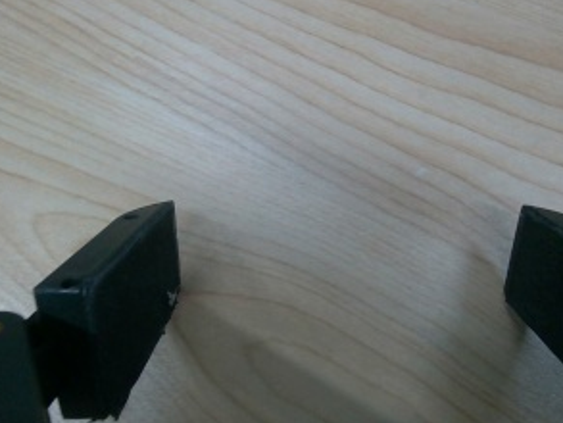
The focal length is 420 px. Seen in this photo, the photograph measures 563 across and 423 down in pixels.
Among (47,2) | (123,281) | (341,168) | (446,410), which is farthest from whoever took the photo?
(47,2)

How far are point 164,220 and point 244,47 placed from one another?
0.075 meters

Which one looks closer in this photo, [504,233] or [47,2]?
[504,233]

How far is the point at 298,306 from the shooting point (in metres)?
0.103

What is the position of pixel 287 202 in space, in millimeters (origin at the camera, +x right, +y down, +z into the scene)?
(2, -2, 113)

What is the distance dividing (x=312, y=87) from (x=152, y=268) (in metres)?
0.076

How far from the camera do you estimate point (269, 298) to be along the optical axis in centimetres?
10.4

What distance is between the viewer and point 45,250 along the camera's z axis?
4.37 inches

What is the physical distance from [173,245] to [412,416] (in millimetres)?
66

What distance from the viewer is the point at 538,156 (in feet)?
0.379

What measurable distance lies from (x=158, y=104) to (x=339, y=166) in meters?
0.058

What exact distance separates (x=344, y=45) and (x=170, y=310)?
0.096 metres

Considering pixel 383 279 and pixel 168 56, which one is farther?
pixel 168 56

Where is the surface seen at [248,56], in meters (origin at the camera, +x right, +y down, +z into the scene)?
(-0.010, -0.049, 0.133)

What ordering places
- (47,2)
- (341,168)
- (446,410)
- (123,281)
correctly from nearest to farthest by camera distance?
(123,281) → (446,410) → (341,168) → (47,2)

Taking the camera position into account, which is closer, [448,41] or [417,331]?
[417,331]

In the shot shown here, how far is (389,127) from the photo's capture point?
0.121 metres

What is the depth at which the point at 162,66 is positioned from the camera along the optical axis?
133mm

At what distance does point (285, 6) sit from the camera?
5.55 inches

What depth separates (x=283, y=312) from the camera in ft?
0.337

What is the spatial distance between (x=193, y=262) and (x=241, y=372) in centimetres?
3.0

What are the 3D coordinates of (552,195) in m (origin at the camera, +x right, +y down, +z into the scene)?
(0.075, -0.004, 0.111)

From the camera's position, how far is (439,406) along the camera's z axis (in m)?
0.093
